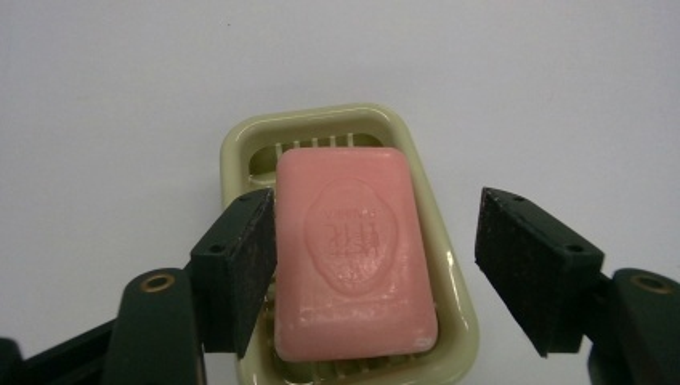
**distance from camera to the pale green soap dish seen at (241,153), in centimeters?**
It's roughly 15.2 centimeters from the lens.

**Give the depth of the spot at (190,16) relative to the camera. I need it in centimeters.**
Approximately 23.2 centimeters.

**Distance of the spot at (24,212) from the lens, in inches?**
6.5 inches.

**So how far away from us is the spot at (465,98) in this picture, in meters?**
Roughly 0.213 meters.

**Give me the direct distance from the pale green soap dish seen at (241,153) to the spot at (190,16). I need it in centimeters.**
Best guess: 14.0 centimeters.

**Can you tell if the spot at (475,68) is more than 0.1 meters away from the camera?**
yes

